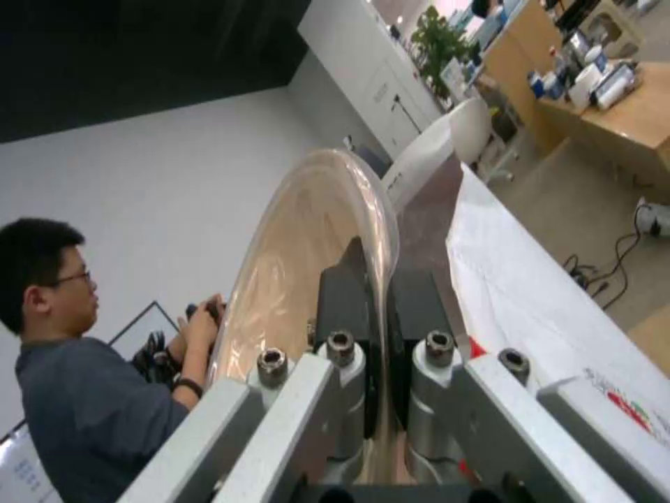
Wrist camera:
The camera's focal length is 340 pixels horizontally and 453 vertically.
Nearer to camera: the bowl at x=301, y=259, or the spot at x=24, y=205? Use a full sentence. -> From the camera's viewpoint, the closer of the bowl at x=301, y=259 and the spot at x=24, y=205 is the bowl at x=301, y=259.
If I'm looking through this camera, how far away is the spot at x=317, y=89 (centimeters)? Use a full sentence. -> Measured from the camera, the spot at x=317, y=89 is 526.7 cm away.
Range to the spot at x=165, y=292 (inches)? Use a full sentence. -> The distance from the camera to the spot at x=165, y=292 is 109.7 in.
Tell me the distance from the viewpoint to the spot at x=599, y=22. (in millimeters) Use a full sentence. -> In this image, the depth of the spot at x=599, y=22 is roughly 2439 mm.
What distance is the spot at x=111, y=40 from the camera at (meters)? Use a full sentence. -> In camera coordinates, the spot at x=111, y=40 has a depth of 3.150 m.
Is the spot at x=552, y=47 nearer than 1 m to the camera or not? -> No.
